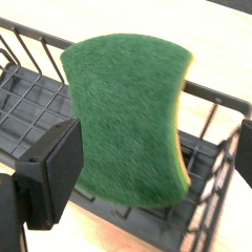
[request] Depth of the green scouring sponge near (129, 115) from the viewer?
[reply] Its depth is about 0.127 m.
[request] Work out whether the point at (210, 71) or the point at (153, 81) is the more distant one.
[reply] The point at (210, 71), it's more distant.
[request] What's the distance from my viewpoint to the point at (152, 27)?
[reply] Somewhere near 0.310 m.
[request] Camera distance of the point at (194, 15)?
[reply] It's about 0.316 m away.
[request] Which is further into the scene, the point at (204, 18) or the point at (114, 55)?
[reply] It's the point at (204, 18).
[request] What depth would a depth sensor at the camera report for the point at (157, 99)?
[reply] The depth is 0.122 m.
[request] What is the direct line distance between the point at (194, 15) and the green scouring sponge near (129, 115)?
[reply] The distance is about 0.259 m.
